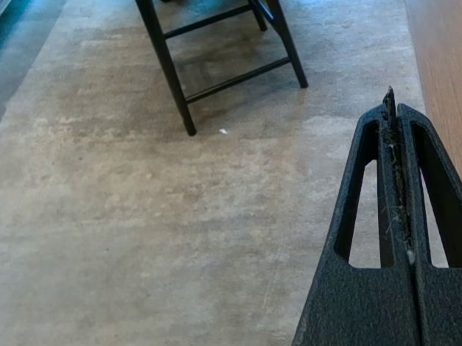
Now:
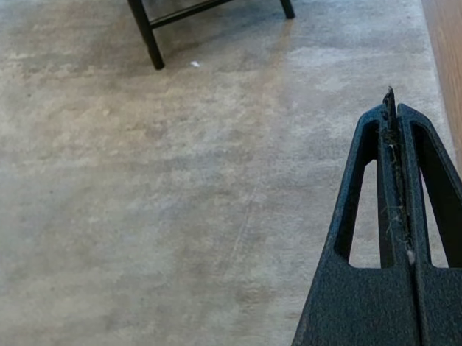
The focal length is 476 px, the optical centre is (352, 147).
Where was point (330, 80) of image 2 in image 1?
[340, 148]
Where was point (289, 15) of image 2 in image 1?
[303, 85]
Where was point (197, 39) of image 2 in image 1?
[223, 106]
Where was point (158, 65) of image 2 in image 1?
[191, 132]
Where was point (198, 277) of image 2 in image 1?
[235, 326]
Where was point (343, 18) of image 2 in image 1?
[350, 88]
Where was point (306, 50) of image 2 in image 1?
[318, 119]
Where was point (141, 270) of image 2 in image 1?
[188, 320]
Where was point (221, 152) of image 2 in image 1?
[249, 214]
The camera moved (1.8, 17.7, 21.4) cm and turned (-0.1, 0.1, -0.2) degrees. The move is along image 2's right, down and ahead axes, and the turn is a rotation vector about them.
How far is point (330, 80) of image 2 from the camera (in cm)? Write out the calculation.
In image 1: (340, 148)
Lens distortion: small
With the camera's turn undone = (340, 148) rotated by (0.1, -0.1, 0.2) degrees = (339, 147)
Disparity in y = 147 − 80 = 67 px
Pixels from centre = 147 − 147 = 0 px
Depth = (focal length × move down − pixels from centre × move ahead) / disparity = (476 × 17.7 − 0 × 21.4) / 67 = (8425.2 − 0) / 67 = 8425.2 / 67 = 125.7 cm
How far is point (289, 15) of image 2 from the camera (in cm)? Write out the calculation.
In image 1: (303, 85)
Lens distortion: small
With the camera's turn undone = (303, 85) rotated by (0.1, -0.1, 0.2) degrees = (302, 84)
Disparity in y = 84 − 15 = 69 px
Pixels from centre = 84 − 147 = -63 px
Depth = (focal length × move down − pixels from centre × move ahead) / disparity = (476 × 17.7 − (-63) × 21.4) / 69 = (8425.2 − (-1348.2)) / 69 = 9773.4 / 69 = 141.6 cm
